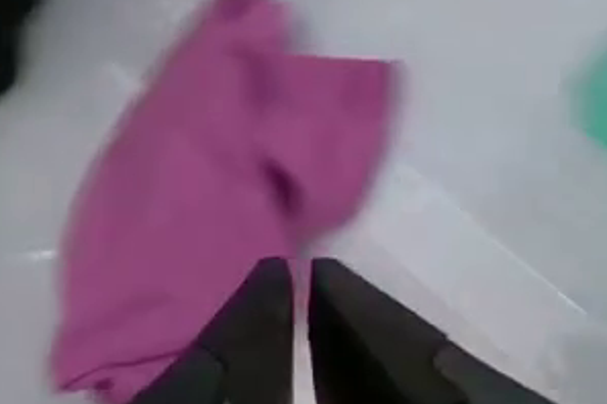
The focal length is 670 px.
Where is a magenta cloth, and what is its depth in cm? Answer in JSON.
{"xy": [238, 162], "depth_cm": 31.7}
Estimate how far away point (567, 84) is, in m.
0.276
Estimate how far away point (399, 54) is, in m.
0.320
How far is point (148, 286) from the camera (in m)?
0.334
